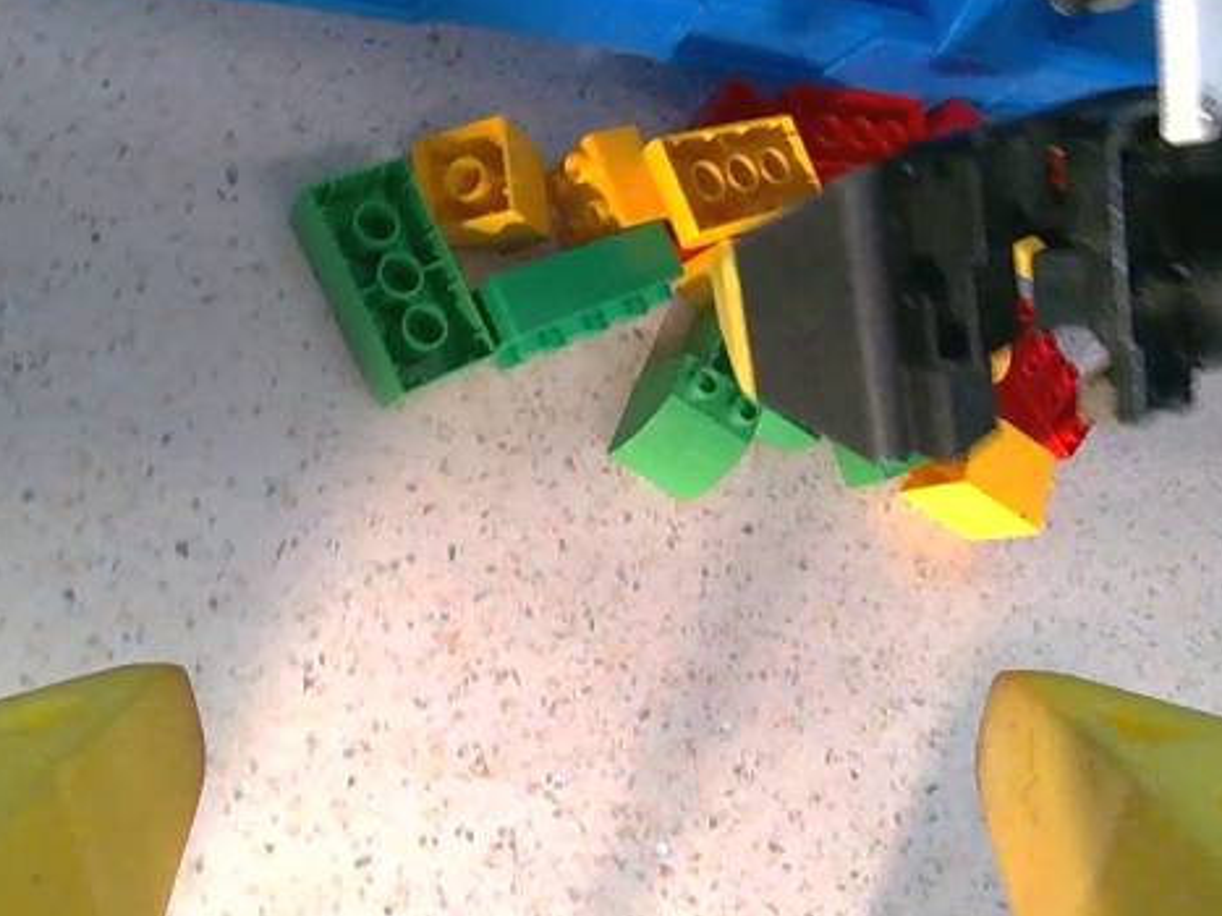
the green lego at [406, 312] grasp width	4 cm.
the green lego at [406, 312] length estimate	6 cm.
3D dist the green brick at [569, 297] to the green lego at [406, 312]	5 cm.
